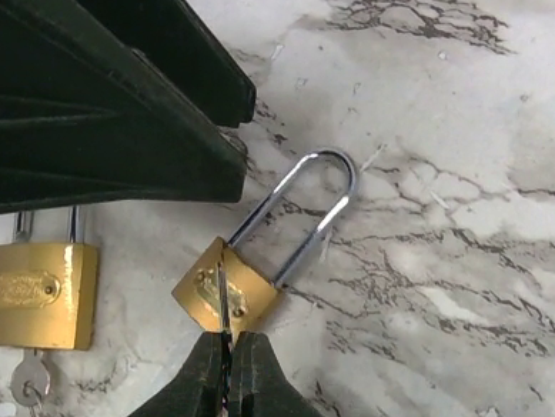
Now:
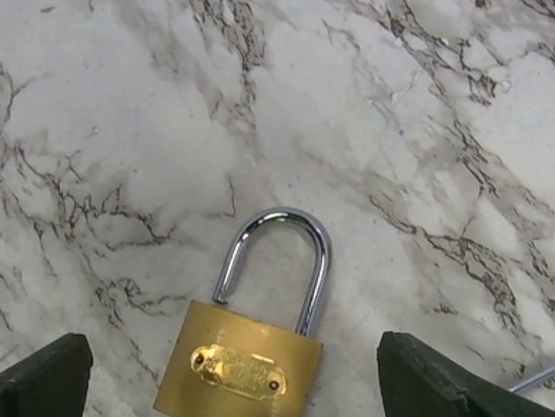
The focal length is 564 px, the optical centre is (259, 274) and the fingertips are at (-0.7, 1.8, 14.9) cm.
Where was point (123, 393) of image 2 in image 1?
out of view
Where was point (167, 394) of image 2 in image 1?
out of view
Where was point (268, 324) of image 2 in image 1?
[36, 242]
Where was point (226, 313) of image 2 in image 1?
[11, 247]
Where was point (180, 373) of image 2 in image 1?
out of view
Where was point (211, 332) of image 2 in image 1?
[1, 265]
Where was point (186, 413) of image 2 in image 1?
out of view
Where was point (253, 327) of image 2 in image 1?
[29, 250]
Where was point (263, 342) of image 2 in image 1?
[36, 258]
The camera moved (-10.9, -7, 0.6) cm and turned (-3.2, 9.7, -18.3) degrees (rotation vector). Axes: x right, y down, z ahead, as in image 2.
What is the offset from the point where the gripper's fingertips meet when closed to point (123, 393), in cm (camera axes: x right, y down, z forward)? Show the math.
Match in image 1: out of view, so can't triangulate
Depth by eye ≈ 20.3 cm
Right of the camera = (x - centre x) * depth / focal length = (123 - 259) * 20.3 / 564 = -4.9 cm
Down from the camera = (y - centre y) * depth / focal length = (393 - 274) * 20.3 / 564 = 4.3 cm
From the fingertips = (right, down, depth) - fingertips = (-4.9, 4.3, 20.3) - (-0.7, 1.8, 14.9) = (-4.2, 2.5, 5.4) cm
If I closed now, would that point be between the fingertips? no
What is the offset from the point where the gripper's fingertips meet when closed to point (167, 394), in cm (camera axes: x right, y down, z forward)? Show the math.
Match in image 1: out of view, so can't triangulate
Depth by eye ≈ 18.6 cm
Right of the camera = (x - centre x) * depth / focal length = (167 - 259) * 18.6 / 564 = -3.0 cm
Down from the camera = (y - centre y) * depth / focal length = (394 - 274) * 18.6 / 564 = 4.0 cm
From the fingertips = (right, down, depth) - fingertips = (-3.0, 4.0, 18.6) - (-0.7, 1.8, 14.9) = (-2.3, 2.2, 3.7) cm
If I closed now, would that point be between the fingertips? no
